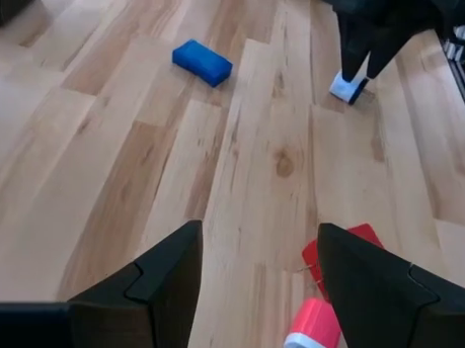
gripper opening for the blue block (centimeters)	3
